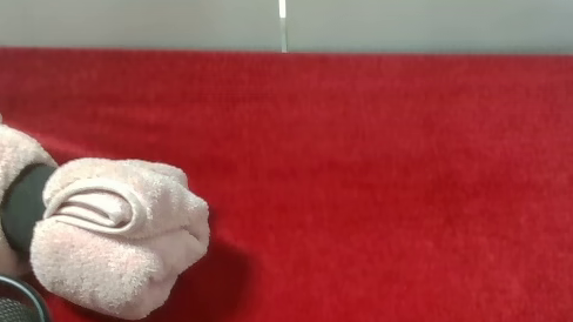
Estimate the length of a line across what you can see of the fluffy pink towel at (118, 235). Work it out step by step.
Actual size: about 9.4 cm
Edge pixels: (45, 218), (202, 255)
Apparent size = sqrt((202 - 45)^2 + (255 - 218)^2) = 161 px
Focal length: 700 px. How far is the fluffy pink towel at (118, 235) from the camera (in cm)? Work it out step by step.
Depth = focal length * actual size / apparent size = 700 * 9.4 / 161 = 40.9 cm
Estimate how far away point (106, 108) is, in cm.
58.5
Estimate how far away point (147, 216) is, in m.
0.399
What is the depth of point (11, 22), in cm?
63.2
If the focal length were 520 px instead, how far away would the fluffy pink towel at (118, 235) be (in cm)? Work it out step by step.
Depth = focal length * actual size / apparent size = 520 * 9.4 / 161 = 30.4 cm
